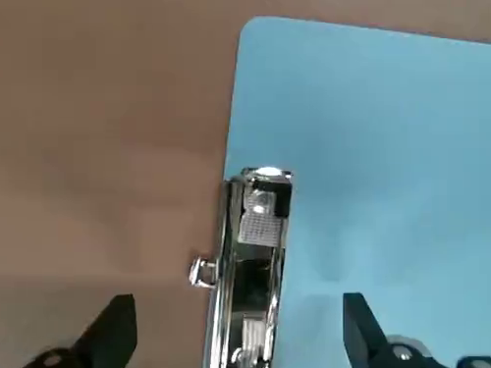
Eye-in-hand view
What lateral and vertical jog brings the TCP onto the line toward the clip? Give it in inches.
Move the gripper 0.2 inches right and 0.4 inches up.
